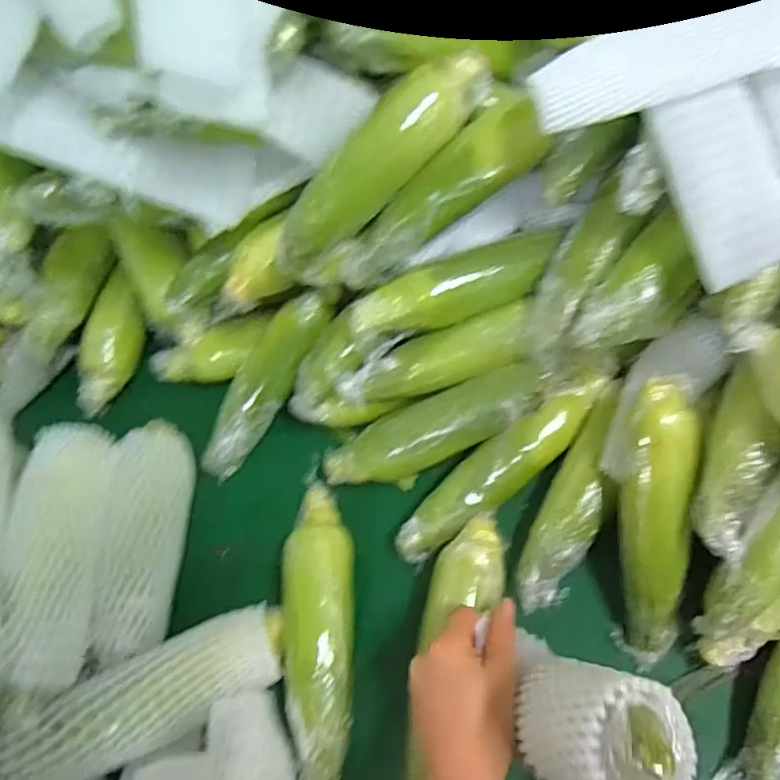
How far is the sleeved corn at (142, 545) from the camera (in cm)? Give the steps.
Edge pixels: (160, 419), (121, 662)
Physical span ≈ 22.2 cm
Apparent span = √((160 − 121)² + (662 − 419)²) = 246 px
Focal length ≈ 600 px
Distance from the camera = focal length × physical span / apparent span = 600 × 22.2 / 246 = 54.1 cm
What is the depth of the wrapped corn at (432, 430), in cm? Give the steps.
Edge pixels: (329, 483), (538, 373)
Physical span ≈ 21.6 cm
Apparent span = √((538 − 329)² + (483 − 373)²) = 236 px
Distance from the camera = focal length × physical span / apparent span = 600 × 21.6 / 236 = 54.9 cm
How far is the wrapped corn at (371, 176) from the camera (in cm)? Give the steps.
Edge pixels: (480, 54), (278, 263)
Physical span ≈ 24.0 cm
Apparent span = √((480 − 278)² + (263 − 54)²) = 291 px
Distance from the camera = focal length × physical span / apparent span = 600 × 24.0 / 291 = 49.5 cm
